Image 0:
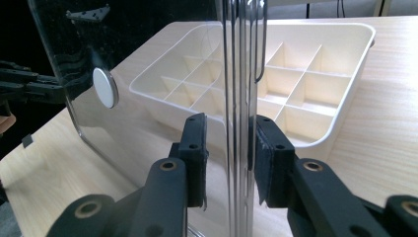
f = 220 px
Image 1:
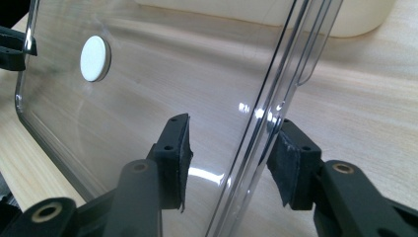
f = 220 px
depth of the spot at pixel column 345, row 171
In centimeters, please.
Around 7 centimetres.
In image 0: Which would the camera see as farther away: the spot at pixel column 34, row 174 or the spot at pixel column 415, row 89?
The spot at pixel column 34, row 174.
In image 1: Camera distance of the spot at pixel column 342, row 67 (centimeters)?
Around 15 centimetres.
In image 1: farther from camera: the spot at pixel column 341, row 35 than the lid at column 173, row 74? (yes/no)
No.
